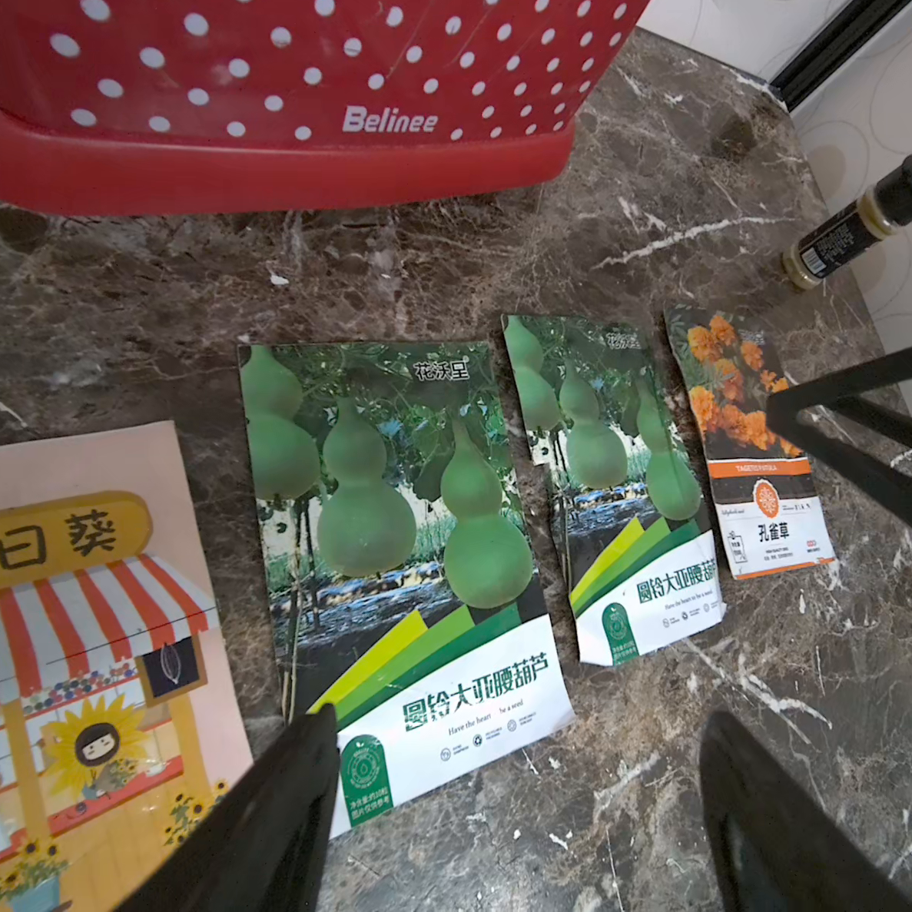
Query: Teleop check: in the wrist view, should I jog up or down to line up with the dark-capped spice bottle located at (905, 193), and how far?
A. down by 7.6 cm B. up by 7.6 cm
Result: B. up by 7.6 cm
Query: Would you say the dark-capped spice bottle is left or right of the gripper?
A. right B. left
Result: A. right
Query: How far forward, along the gripper's axis, is the dark-capped spice bottle from the tips of the jaws?
A. 33.9 cm B. 62.3 cm
Result: A. 33.9 cm
